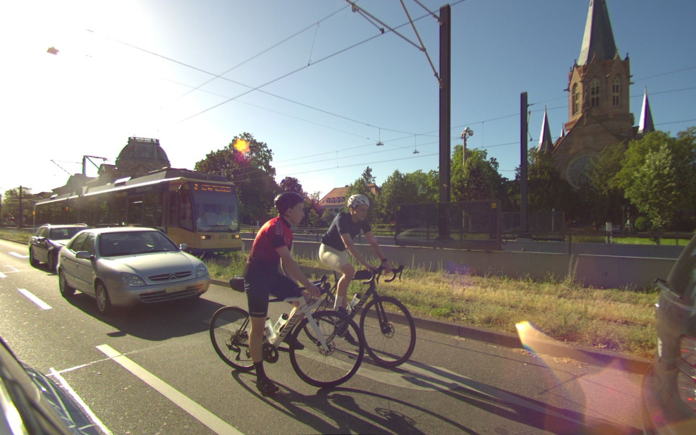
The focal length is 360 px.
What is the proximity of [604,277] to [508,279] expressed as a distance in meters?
1.91

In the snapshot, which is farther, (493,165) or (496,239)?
(493,165)

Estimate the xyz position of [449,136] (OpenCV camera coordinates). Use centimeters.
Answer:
(296, -215, 1005)

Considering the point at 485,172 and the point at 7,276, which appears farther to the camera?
the point at 485,172

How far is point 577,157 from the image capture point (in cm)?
7795

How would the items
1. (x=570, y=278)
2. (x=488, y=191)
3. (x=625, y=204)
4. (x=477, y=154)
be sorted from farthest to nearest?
(x=477, y=154) → (x=625, y=204) → (x=488, y=191) → (x=570, y=278)

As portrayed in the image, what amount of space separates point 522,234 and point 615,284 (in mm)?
2028

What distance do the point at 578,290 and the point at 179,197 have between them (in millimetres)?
12337

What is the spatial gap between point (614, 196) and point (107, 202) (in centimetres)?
6587

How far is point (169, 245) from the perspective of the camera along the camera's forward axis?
7351 millimetres

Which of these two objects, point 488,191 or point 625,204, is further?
point 625,204

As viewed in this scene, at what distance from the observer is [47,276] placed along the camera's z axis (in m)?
10.9

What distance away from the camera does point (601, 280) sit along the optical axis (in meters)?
7.52

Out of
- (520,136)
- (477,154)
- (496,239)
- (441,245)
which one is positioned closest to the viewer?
(496,239)

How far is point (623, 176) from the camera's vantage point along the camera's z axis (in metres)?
50.0

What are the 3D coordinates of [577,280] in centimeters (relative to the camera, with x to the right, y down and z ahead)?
(468, 124, 722)

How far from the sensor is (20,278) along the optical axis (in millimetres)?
10453

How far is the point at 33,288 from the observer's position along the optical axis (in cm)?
871

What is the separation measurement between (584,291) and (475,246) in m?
2.67

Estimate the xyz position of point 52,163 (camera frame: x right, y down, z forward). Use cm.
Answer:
(-2583, -457, 3223)

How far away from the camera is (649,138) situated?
159 feet

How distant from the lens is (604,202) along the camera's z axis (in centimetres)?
5585

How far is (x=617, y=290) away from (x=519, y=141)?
10675 mm
